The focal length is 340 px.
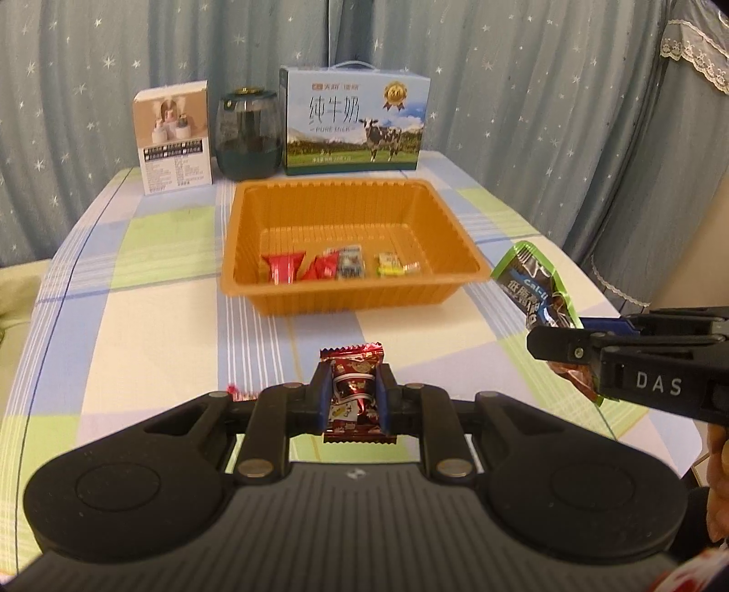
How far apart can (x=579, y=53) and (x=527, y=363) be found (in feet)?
3.686

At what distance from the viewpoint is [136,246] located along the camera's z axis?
415 mm

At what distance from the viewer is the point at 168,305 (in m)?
0.346

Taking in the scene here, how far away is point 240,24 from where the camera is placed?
1.923 feet

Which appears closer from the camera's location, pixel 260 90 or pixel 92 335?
pixel 92 335

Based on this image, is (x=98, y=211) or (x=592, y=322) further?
(x=98, y=211)

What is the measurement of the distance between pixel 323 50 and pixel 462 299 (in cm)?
59.0

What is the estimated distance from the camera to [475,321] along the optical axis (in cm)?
37.5

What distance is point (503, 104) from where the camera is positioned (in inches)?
32.94

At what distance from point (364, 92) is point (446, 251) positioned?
0.354m

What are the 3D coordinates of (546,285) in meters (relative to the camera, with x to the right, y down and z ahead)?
(0.110, -0.001, 0.175)

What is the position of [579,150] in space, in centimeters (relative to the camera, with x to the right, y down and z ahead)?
(82.0, -50.4, 96.9)

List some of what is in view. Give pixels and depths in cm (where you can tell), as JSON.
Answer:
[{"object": "dark glass jar", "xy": [248, 133]}, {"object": "white carton", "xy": [174, 137], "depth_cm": 48.7}, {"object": "orange tray", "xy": [346, 298]}, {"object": "dark red candy", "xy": [354, 393], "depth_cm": 14.4}, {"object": "milk box", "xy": [354, 125], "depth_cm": 58.7}]

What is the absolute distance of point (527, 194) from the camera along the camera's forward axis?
3.753ft

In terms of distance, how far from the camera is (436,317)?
0.376 metres

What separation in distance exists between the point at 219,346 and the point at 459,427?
0.951 feet

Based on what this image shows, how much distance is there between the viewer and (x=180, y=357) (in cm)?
29.9

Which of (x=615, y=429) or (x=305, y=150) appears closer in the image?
(x=615, y=429)
